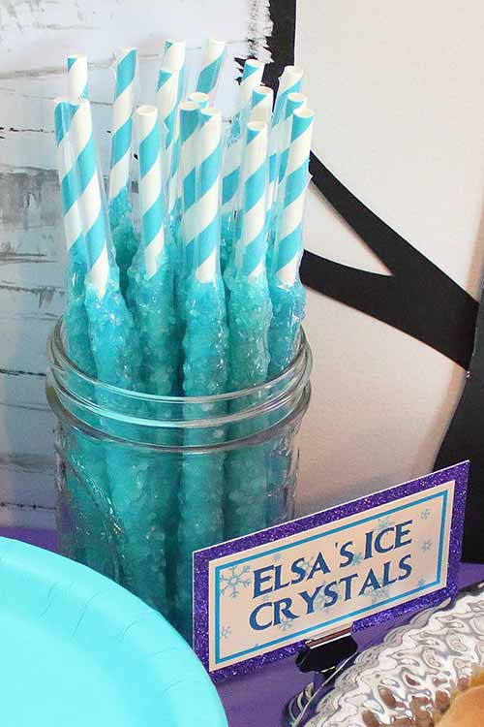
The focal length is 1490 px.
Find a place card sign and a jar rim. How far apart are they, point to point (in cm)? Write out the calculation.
Place card sign: at (327, 573), depth ~ 46.7 cm
Jar rim: at (231, 395), depth ~ 44.4 cm
Offset in the image plane ~ 6.3 cm
Depth offset = 46.7 - 44.4 = 2.3 cm
Total distance = sqrt(offset in the image plane**2 + depth offset**2) = sqrt(6.3**2 + 2.3**2) = 6.7 cm
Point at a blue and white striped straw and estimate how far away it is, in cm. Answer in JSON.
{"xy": [90, 198], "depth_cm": 42.4}
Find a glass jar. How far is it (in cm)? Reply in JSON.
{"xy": [168, 473], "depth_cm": 45.9}
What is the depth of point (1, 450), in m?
0.56
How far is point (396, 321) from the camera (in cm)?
52.1
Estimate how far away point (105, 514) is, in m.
0.47
